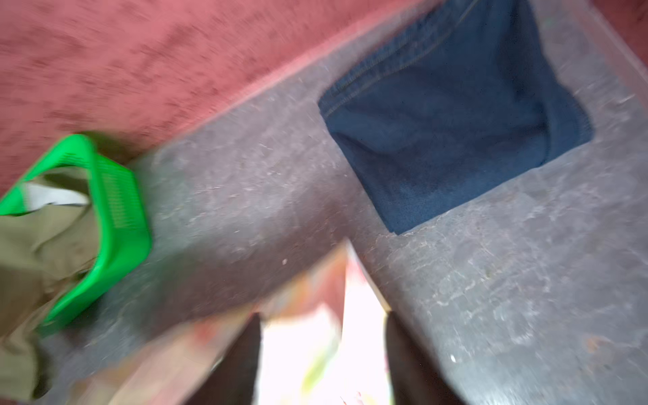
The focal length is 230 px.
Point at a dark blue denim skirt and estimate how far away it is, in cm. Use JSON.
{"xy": [456, 122], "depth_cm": 26.2}
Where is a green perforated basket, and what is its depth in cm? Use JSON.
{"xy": [119, 210], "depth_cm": 38.4}
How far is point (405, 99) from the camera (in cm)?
28.5
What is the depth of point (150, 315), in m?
0.400
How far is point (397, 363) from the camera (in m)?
0.080
